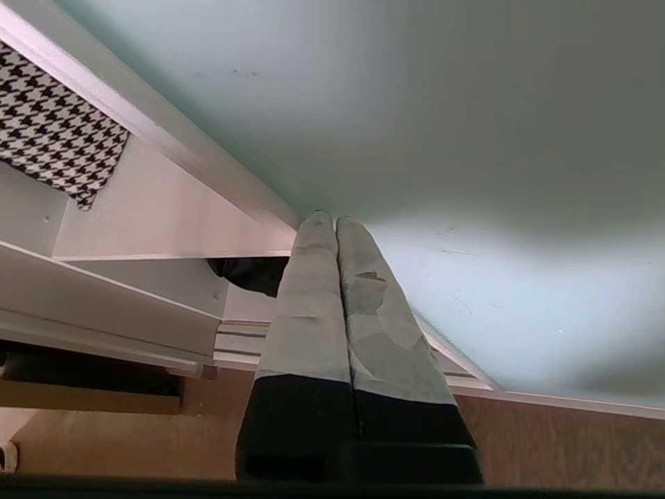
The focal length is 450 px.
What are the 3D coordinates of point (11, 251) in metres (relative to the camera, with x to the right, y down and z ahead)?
(-0.479, 0.003, 0.617)

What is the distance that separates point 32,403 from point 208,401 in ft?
1.364

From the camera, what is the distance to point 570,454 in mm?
798

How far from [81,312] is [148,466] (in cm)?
56.5

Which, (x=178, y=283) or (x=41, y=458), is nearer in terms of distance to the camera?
(x=178, y=283)

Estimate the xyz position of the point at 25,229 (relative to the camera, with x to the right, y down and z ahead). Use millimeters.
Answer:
(-458, -30, 620)

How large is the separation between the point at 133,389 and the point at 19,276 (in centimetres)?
50.3

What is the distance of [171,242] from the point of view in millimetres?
559

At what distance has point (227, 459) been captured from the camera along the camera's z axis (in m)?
1.007

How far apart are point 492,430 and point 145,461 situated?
2.729 ft

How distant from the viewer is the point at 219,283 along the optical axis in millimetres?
1035

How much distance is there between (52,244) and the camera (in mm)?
659

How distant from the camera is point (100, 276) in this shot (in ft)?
2.433

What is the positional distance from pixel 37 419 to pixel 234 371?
0.708 metres

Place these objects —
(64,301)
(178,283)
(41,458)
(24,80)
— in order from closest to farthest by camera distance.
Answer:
(24,80)
(64,301)
(178,283)
(41,458)

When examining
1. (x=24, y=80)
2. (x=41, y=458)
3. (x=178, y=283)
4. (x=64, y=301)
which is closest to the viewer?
(x=24, y=80)

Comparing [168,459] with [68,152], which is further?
[168,459]

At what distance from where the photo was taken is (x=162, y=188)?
1.948 feet

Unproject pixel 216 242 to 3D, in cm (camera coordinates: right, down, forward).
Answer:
(-14.2, -1.0, 53.0)

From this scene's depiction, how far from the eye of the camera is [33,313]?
0.647m

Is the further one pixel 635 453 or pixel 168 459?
pixel 168 459

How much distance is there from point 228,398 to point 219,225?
670mm

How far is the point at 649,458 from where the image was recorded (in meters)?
0.761
